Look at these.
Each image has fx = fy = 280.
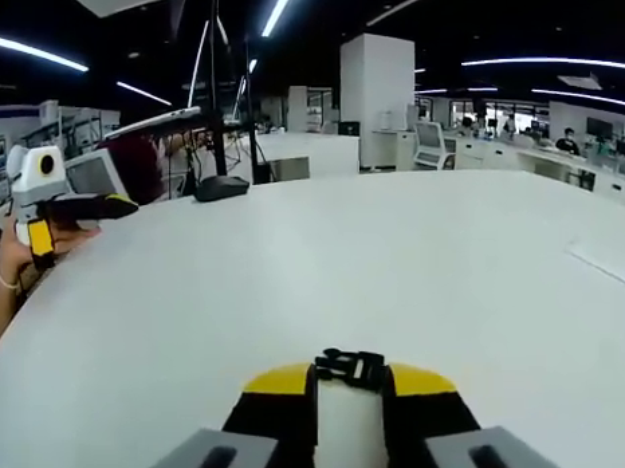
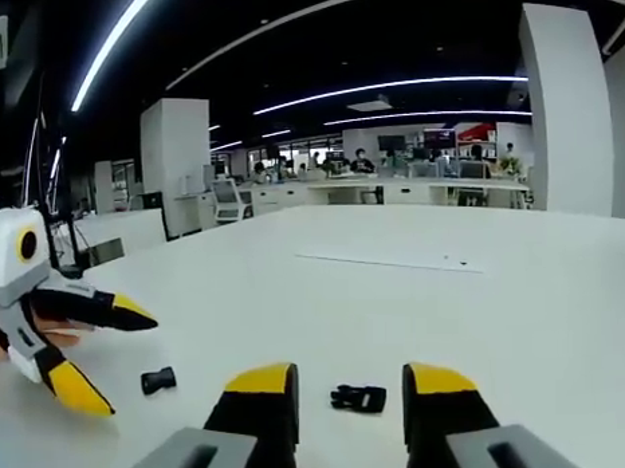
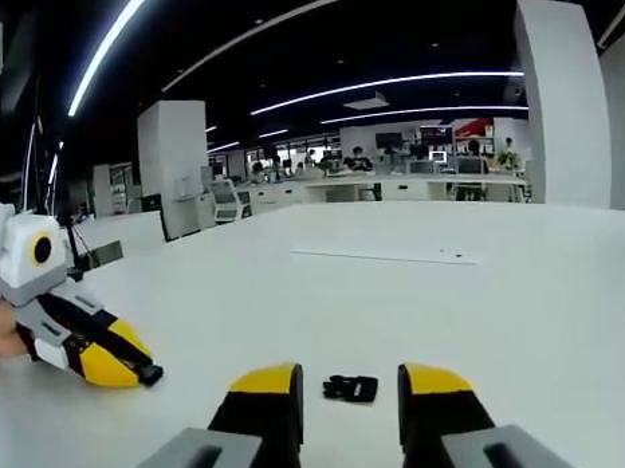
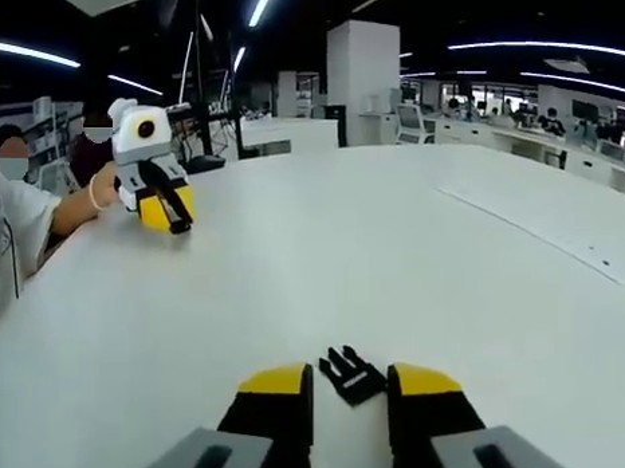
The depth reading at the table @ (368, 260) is 21.4 centimeters.
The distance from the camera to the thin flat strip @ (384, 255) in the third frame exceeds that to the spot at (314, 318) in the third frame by 14.8 centimeters.
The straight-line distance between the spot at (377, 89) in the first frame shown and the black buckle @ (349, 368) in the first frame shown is 482.5 centimeters.
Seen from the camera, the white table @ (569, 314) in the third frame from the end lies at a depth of 17.0 centimeters.
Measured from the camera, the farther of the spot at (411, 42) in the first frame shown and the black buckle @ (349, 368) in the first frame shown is the spot at (411, 42) in the first frame shown.
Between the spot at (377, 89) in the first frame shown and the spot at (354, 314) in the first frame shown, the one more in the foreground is the spot at (354, 314) in the first frame shown.
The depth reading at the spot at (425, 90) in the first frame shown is 484.5 centimeters.
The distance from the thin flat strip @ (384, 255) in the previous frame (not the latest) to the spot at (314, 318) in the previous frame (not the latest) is 18.4 centimeters.
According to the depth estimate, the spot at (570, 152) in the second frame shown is 157.7 centimeters from the camera.
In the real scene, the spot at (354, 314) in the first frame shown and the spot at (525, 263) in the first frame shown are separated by 16.6 centimeters, point to point.
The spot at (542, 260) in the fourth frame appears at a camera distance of 18.4 centimeters.
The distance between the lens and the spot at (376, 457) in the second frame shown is 10.1 centimeters.
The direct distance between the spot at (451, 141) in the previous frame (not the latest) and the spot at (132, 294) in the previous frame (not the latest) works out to 527.5 centimeters.
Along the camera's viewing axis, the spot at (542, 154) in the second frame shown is 187.0 centimeters out.
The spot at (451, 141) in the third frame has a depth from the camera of 448.6 centimeters.
